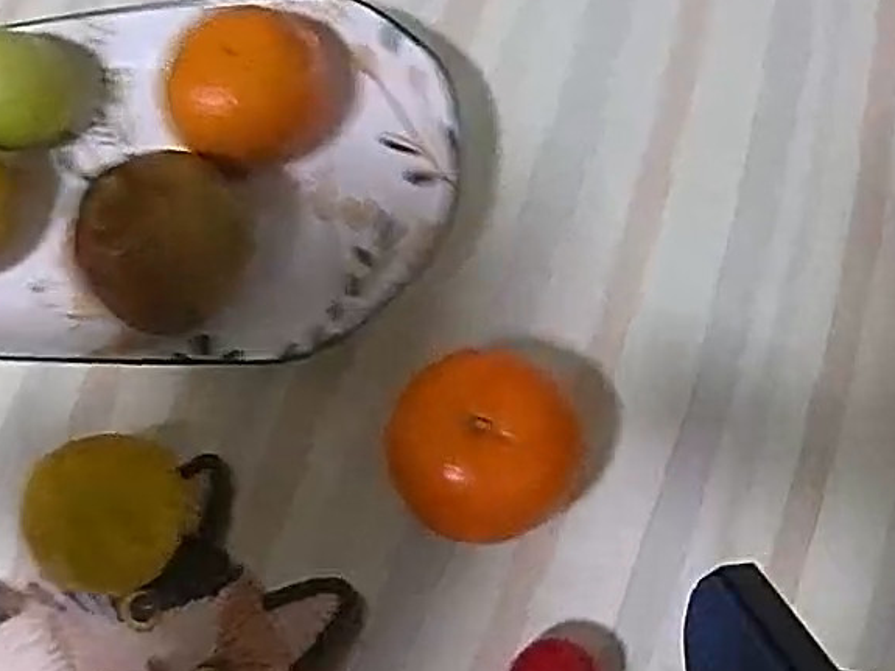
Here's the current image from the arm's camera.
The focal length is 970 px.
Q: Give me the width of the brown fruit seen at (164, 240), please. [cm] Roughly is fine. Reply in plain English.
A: Best guess: 6 cm.
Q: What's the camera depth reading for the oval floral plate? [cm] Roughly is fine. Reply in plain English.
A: About 36 cm.
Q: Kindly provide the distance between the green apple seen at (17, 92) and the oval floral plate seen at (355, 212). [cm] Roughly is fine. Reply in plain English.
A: Roughly 14 cm in a straight line.
